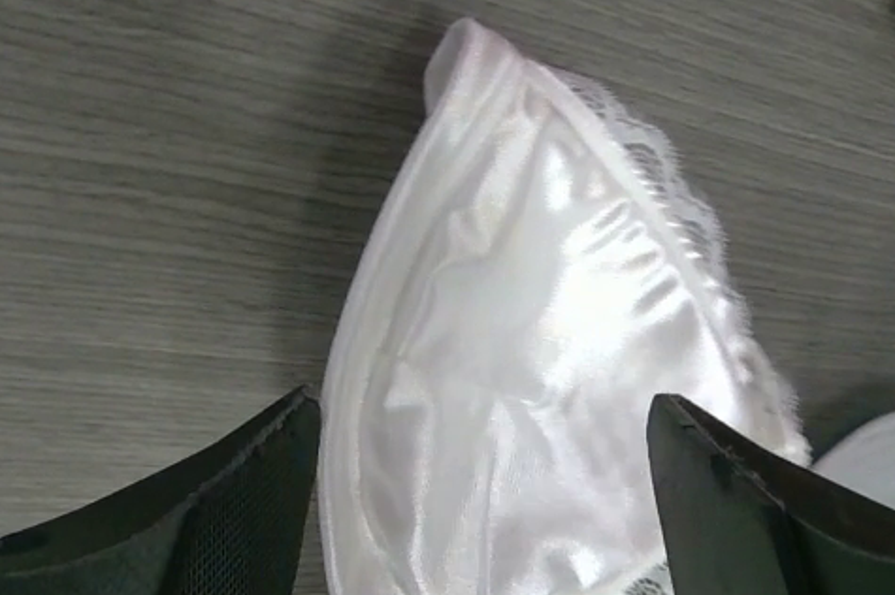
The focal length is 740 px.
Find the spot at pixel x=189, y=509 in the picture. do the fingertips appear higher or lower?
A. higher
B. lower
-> A
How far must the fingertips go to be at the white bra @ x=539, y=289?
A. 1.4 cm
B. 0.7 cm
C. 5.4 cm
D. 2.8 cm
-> C
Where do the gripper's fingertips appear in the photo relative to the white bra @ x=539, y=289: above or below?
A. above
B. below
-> B
